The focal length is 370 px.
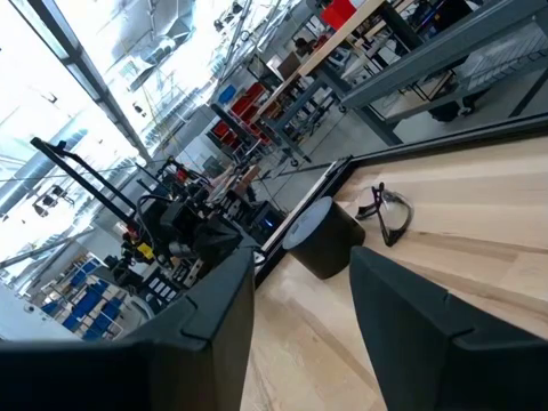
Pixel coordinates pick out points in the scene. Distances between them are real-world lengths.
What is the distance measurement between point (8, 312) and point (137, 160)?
2361 mm

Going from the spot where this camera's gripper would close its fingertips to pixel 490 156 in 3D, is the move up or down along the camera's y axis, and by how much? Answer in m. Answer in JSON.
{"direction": "up", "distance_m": 0.076}

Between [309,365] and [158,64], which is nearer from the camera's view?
[309,365]

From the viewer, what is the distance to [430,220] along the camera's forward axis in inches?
17.71

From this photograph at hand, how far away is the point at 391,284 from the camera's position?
79mm

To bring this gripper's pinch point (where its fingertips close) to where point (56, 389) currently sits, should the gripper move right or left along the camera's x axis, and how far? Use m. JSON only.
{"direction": "left", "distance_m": 0.029}

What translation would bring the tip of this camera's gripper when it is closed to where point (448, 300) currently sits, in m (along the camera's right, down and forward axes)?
(0.025, 0.001, -0.038)

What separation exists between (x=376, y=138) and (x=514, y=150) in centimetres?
325.1

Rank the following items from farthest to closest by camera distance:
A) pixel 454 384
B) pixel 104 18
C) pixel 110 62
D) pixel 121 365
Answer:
pixel 110 62, pixel 104 18, pixel 454 384, pixel 121 365

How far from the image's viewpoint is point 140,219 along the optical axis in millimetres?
639

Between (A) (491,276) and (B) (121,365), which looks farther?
(A) (491,276)

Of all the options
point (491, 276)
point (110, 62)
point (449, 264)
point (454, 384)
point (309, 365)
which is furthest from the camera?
point (110, 62)

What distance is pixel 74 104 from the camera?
4.10m

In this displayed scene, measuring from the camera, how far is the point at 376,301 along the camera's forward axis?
86mm

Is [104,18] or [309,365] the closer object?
[309,365]

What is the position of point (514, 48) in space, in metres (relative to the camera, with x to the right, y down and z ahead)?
(0.888, -0.580, 1.365)

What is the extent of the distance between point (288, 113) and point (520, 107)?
301.8 cm

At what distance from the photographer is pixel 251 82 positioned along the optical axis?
5065 millimetres

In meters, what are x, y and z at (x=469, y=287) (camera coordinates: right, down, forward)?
(0.173, 0.072, 0.329)

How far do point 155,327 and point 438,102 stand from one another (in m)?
1.93

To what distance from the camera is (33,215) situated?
14.574ft

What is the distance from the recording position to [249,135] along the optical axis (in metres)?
4.96

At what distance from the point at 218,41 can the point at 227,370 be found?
5357 mm

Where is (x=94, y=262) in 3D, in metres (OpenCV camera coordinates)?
(-2.329, 0.731, 4.739)

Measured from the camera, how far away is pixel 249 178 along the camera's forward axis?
222.4 cm

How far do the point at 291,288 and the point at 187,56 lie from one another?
4.83m

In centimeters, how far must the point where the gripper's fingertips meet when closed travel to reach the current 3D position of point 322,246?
42.0
